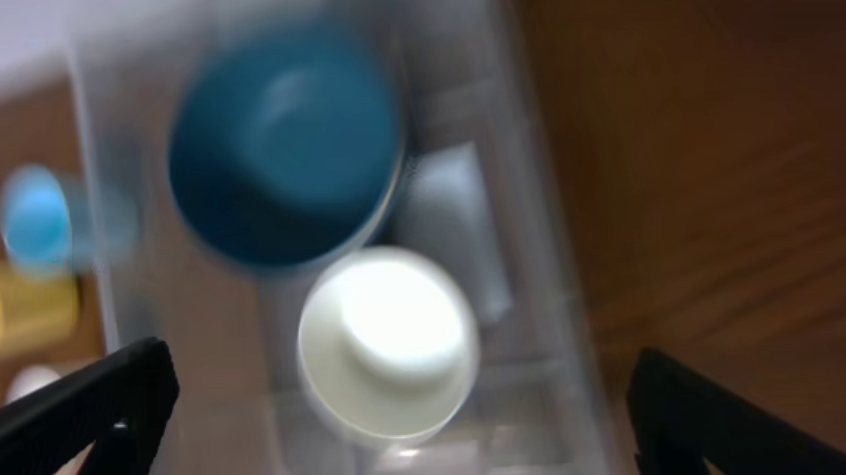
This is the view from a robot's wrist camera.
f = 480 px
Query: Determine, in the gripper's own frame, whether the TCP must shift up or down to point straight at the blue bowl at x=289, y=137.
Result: In gripper coordinates, pointing straight at the blue bowl at x=289, y=137 requires the gripper to move down.
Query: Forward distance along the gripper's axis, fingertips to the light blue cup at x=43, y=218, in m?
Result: Roughly 0.287 meters ahead of the tips.
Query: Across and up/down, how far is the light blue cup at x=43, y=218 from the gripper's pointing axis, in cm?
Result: It's 30.0 centimeters to the left and 10.3 centimeters down in the gripper's frame.
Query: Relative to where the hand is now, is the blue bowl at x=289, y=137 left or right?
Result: The answer is left.
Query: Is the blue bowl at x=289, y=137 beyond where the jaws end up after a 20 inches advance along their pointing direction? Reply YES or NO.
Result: NO.
